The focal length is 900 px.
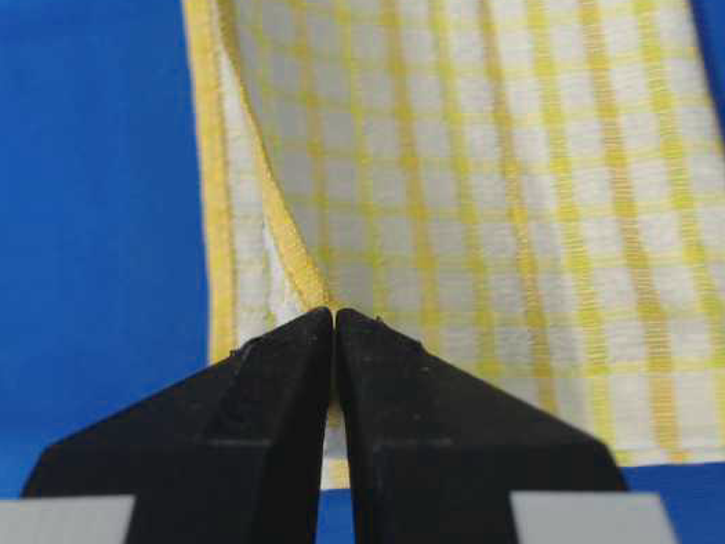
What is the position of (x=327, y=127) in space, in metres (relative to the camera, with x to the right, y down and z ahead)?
(-0.009, -0.038, 0.235)

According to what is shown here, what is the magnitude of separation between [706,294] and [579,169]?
44 millimetres

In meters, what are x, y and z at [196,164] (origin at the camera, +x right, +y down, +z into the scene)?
(-0.046, -0.030, 0.252)

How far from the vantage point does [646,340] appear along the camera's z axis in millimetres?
212

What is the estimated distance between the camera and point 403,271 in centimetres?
22.7

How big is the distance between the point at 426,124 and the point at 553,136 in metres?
0.033

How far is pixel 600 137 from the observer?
229 mm

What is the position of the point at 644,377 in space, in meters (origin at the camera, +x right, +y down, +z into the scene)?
(0.066, 0.025, 0.211)

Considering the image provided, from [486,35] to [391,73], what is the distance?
1.09 inches

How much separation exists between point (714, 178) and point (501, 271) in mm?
56

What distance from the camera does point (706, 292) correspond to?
21.3 centimetres

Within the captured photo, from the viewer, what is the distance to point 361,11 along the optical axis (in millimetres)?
244

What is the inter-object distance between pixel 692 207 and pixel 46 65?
18.8 centimetres

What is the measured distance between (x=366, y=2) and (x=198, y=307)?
0.094m

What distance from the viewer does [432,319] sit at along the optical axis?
224 millimetres

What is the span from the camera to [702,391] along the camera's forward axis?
8.18 inches

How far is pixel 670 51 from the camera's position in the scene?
0.230 metres

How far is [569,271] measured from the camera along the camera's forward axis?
0.222 meters
